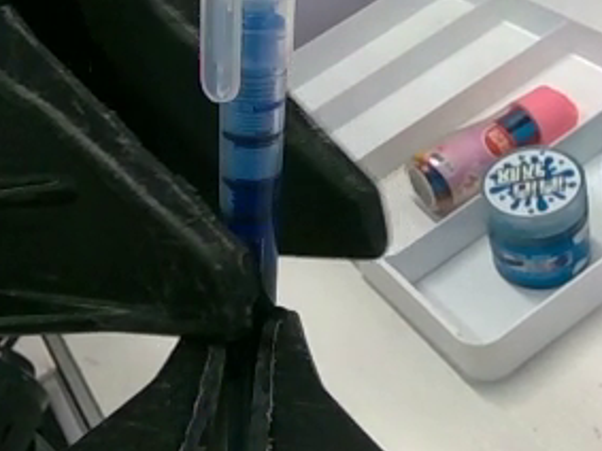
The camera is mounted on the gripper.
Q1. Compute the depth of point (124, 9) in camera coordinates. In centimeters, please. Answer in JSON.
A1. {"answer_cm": 16.5}

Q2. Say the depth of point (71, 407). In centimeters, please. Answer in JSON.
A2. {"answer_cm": 60.1}

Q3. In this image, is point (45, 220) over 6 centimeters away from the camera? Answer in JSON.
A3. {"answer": true}

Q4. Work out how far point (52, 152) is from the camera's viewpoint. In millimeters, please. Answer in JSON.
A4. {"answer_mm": 134}

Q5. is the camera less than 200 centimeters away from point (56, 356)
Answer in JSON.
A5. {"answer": true}

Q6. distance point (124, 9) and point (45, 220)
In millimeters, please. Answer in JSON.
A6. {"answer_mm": 48}

